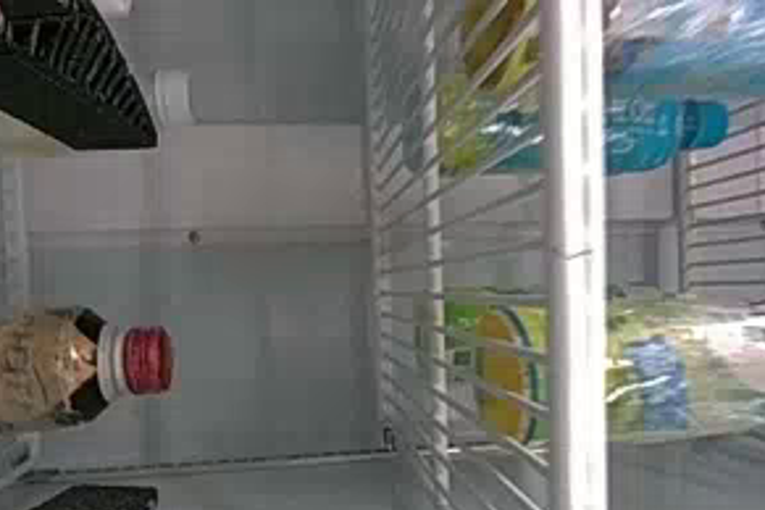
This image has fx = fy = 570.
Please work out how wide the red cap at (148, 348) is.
2.5 centimeters
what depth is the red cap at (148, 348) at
30.5 centimeters
